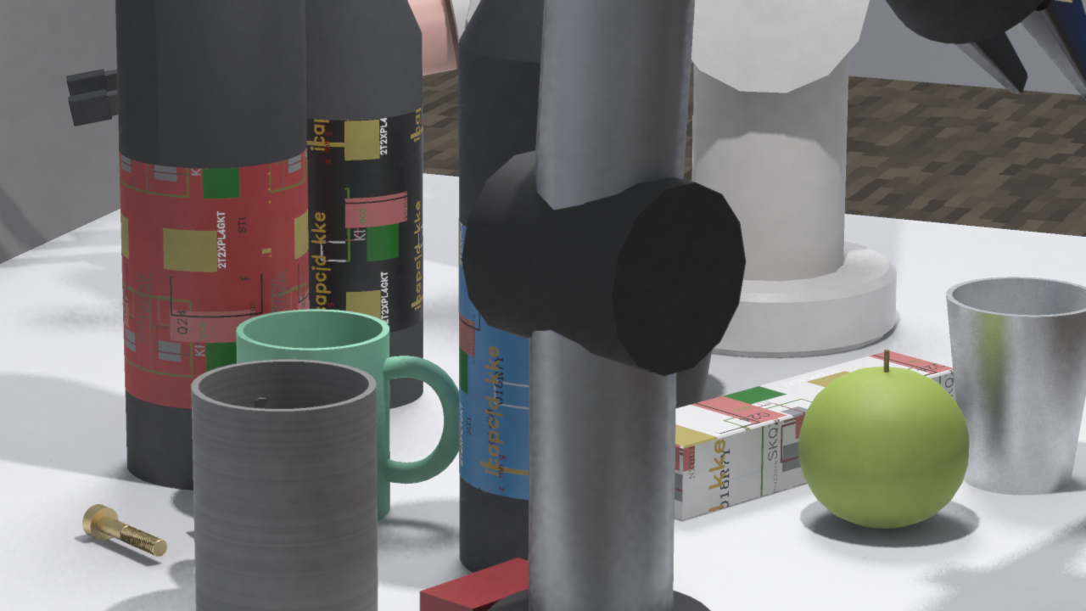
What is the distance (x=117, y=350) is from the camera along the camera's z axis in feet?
6.535

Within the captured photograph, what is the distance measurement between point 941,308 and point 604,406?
0.675 m

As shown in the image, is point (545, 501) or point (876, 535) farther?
point (876, 535)

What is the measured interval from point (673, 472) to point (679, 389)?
0.393 meters

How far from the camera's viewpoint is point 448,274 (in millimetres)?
2149

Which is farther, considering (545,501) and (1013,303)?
(1013,303)

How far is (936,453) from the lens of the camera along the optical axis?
167.6cm

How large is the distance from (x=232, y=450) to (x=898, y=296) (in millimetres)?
658

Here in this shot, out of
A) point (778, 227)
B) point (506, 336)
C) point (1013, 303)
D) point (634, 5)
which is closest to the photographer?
point (634, 5)

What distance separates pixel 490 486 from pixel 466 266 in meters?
0.197

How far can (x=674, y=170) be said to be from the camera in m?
1.429

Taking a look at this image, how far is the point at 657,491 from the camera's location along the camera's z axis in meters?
1.457

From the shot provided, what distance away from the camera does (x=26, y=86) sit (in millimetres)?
2175

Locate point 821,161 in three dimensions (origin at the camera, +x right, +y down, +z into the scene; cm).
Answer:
(14.8, -7.6, 199.3)

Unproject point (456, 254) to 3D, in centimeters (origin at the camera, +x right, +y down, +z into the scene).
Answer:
(-5.0, -3.0, 219.4)

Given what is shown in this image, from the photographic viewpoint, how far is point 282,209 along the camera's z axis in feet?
5.706

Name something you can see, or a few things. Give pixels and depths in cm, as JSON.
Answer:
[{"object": "mug", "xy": [285, 487], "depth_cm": 153.8}, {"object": "bolt", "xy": [109, 525], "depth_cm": 167.7}]

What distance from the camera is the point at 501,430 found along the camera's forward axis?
1616mm
